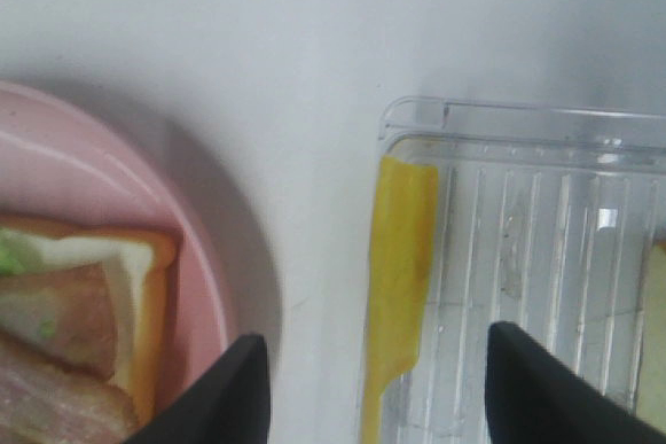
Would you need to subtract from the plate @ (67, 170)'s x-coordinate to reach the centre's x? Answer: no
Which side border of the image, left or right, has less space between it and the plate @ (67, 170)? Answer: left
